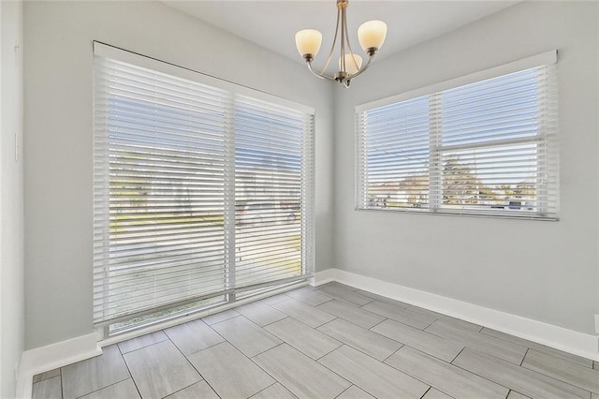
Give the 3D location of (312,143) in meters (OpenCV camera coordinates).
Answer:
(0.16, -0.71, 3.61)

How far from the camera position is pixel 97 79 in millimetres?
2107

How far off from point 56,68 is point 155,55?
2.27 ft

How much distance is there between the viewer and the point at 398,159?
3.18 m

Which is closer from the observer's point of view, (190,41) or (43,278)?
(43,278)

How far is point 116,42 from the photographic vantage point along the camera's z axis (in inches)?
84.7

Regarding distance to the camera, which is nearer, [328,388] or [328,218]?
[328,388]

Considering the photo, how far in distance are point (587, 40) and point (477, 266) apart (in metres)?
1.90

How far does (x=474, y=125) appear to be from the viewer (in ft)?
8.50

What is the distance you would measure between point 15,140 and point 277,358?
6.78 ft

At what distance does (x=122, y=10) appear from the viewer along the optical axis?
2.17 m

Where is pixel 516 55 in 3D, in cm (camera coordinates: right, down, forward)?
(181, -120, 236)

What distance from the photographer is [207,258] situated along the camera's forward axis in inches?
105

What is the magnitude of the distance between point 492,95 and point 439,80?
0.53 metres

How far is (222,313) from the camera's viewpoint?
2.76 meters

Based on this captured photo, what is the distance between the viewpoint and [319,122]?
12.0ft

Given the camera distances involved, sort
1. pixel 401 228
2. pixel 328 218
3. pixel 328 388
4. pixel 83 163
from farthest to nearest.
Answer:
pixel 328 218 → pixel 401 228 → pixel 83 163 → pixel 328 388

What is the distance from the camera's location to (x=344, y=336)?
2.32m

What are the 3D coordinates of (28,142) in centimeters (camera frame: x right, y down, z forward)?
(-174, -36, 181)

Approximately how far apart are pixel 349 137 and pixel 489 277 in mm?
2154

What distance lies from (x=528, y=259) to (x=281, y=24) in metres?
2.97

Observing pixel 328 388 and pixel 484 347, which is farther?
pixel 484 347

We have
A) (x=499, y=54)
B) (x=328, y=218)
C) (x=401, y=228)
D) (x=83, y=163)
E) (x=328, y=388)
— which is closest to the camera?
(x=328, y=388)
